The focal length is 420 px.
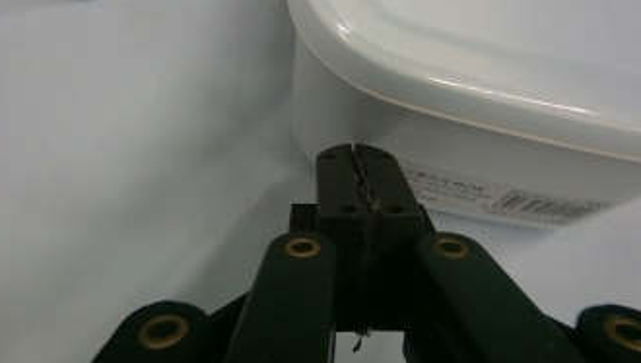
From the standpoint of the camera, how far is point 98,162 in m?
0.130

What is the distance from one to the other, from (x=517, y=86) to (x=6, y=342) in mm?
131

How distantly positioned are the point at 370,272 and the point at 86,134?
0.106 meters

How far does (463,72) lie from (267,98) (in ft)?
0.292

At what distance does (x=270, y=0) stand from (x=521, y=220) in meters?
0.124

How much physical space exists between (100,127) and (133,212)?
0.033 metres

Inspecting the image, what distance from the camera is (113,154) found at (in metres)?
0.132

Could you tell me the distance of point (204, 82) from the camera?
14.7 cm

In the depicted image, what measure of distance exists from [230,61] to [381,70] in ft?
0.316

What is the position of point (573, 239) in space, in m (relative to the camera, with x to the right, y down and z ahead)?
(0.082, 0.019, 0.139)

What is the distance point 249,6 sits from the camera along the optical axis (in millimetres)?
166

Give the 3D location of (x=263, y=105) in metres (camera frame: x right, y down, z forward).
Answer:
(-0.020, -0.026, 0.146)

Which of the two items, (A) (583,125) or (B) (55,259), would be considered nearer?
(A) (583,125)

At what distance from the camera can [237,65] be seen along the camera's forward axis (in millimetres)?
152

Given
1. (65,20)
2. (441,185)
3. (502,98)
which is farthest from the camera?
(65,20)

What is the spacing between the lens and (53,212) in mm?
122

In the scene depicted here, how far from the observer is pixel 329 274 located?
2.56 inches

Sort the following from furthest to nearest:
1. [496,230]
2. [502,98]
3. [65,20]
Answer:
[65,20] > [496,230] > [502,98]

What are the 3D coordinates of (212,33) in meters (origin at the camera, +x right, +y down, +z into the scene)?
(-0.041, -0.056, 0.157)

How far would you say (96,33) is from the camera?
151mm

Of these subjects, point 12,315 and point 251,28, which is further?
point 251,28

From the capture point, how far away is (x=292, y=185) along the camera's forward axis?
0.441 ft

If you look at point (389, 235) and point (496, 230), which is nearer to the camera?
point (389, 235)
